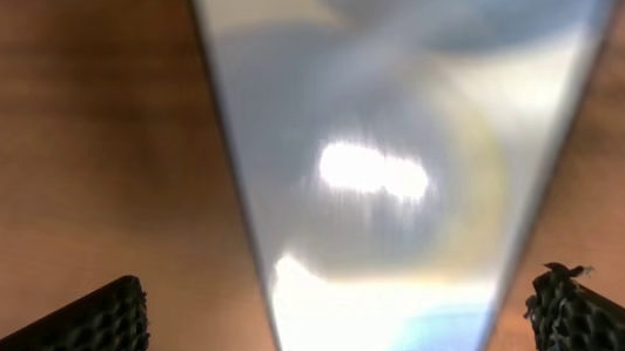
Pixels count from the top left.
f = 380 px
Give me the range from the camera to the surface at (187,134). 10.1cm
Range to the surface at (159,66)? 9.0cm
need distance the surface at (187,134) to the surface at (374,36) 5.4cm
